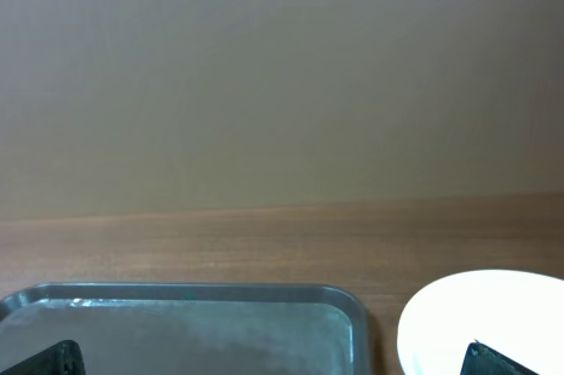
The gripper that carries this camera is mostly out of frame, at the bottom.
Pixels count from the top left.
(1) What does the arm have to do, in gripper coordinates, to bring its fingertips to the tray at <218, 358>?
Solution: 0.049 m to the left, 0.187 m down, 0.190 m forward
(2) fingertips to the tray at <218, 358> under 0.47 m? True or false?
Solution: True
